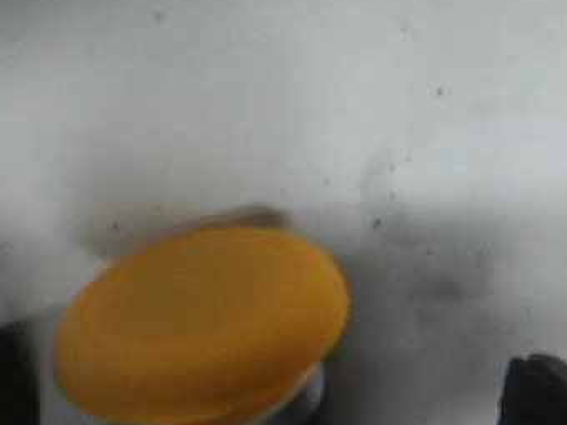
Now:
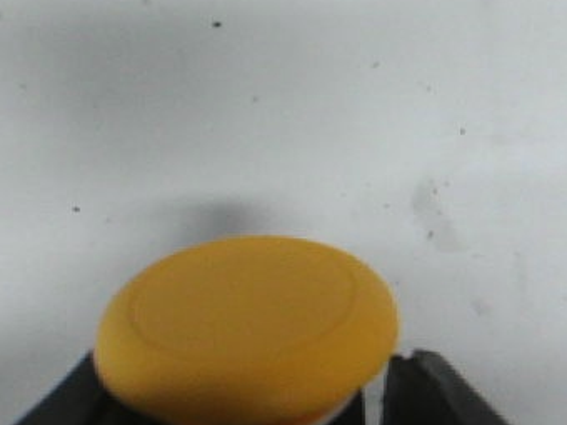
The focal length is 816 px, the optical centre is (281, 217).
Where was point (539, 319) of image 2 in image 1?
[491, 331]
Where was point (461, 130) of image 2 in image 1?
[438, 90]
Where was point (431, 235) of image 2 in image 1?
[377, 223]
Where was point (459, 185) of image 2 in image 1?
[424, 162]
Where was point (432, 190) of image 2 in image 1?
[388, 166]
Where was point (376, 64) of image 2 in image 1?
out of view
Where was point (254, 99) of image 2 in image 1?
[158, 15]
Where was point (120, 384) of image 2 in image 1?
moved
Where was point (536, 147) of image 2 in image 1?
[528, 121]
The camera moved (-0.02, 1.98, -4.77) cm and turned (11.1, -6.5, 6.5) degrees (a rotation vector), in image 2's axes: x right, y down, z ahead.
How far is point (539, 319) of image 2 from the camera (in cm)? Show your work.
Same point in image 1: (491, 331)
Lens distortion: small
With the camera's turn undone = (491, 331) rotated by (-11.1, 6.5, -6.5) degrees = (628, 474)
Disparity in y = 474 - 319 = 155 px
Pixels from centre = 474 - 217 = 257 px
Depth = (focal length · move down - pixels from centre · move ahead) / disparity = (816 · 1.98 - 257 · (-4.77)) / 155 = (1615.68 - (-1225.89)) / 155 = 2841.57 / 155 = 18.3 cm
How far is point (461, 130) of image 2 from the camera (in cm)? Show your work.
Same point in image 1: (438, 90)
Lens distortion: small
With the camera's turn undone = (438, 90) rotated by (-11.1, 6.5, -6.5) degrees = (527, 225)
Disparity in y = 225 - 130 = 95 px
Pixels from centre = 225 - 217 = 8 px
Depth = (focal length · move down - pixels from centre · move ahead) / disparity = (816 · 1.98 - 8 · (-4.77)) / 95 = (1615.68 - (-38.16)) / 95 = 1653.84 / 95 = 17.4 cm
